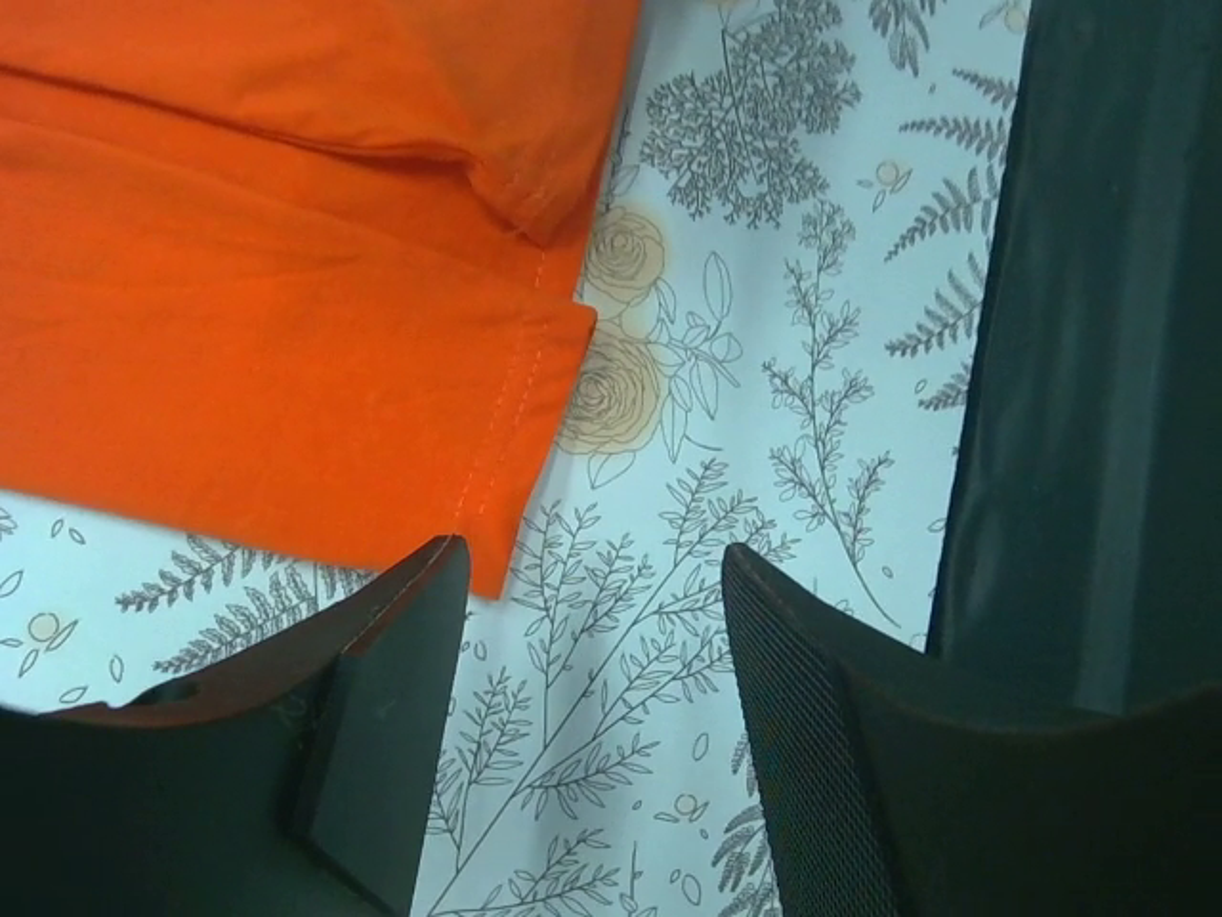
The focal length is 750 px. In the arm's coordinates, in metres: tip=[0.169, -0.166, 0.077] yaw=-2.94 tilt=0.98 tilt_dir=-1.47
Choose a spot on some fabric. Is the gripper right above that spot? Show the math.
Fabric: at (294, 220)
Where the gripper would land: (560, 550)
Offset right in the image ≈ -0.074 m
Offset up in the image ≈ 0.089 m
Image right, in the arm's axes = (cos(yaw), sin(yaw)) = (cos(-2.94), sin(-2.94)) = (-0.980, -0.200)
Image up, in the arm's axes = (-sin(yaw), cos(yaw)) = (0.200, -0.980)
Move = offset right × image right + offset up × image up = -0.074 × (-0.980, -0.200) + 0.089 × (0.200, -0.980) = (0.090, -0.072) m
Goal = tip + move = (0.169, -0.166) + (0.090, -0.072) = (0.259, -0.238) m
Length of the move = √(0.090² + (-0.072)²) = 0.115 m
Lined up (within 0.02 m)? 0.115 ≥ 0.02, so no
